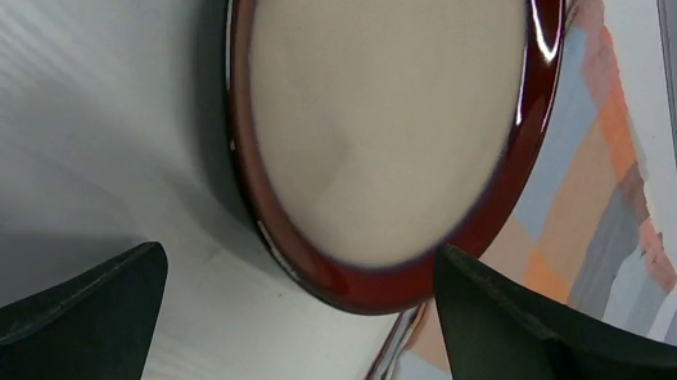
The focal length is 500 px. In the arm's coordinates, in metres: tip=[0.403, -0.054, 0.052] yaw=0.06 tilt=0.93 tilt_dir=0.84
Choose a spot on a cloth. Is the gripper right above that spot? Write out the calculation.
Cloth: pixel (581, 241)
Where the gripper would land: (260, 239)
Error right in the picture ≈ 0.318 m
Error up in the picture ≈ -0.086 m
Picture right, in the arm's axes = (cos(yaw), sin(yaw)) = (cos(0.06), sin(0.06)) = (0.998, 0.060)
Picture up, in the arm's axes = (-sin(yaw), cos(yaw)) = (-0.060, 0.998)
Move = error right * picture right + error up * picture up = 0.318 * (0.998, 0.060) + (-0.086) * (-0.060, 0.998) = (0.323, -0.067) m
New position = tip + move = (0.403, -0.054) + (0.323, -0.067) = (0.726, -0.121) m
Length of the move = sqrt(0.323^2 + (-0.067)^2) = 0.330 m
Lined up (within 0.02 m)? 0.330 >= 0.02, so no
